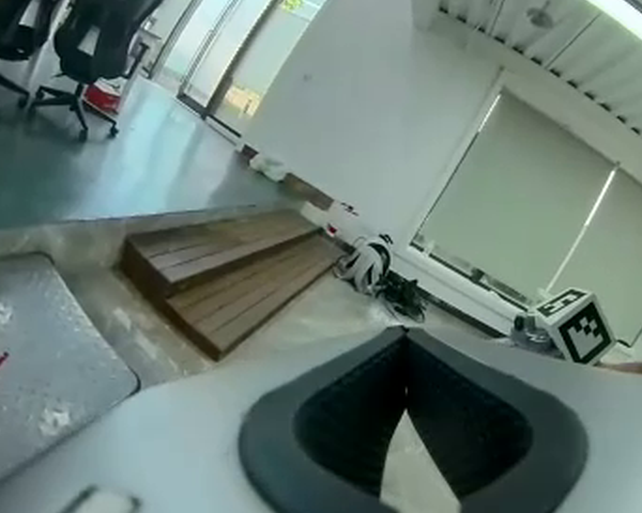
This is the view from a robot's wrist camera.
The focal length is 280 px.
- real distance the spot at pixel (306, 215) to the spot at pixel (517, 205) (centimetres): 238
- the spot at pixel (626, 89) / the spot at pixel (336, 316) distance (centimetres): 324
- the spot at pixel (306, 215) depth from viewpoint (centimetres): 314
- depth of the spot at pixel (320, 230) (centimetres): 303
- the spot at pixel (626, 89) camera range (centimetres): 127
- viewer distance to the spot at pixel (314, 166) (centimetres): 317
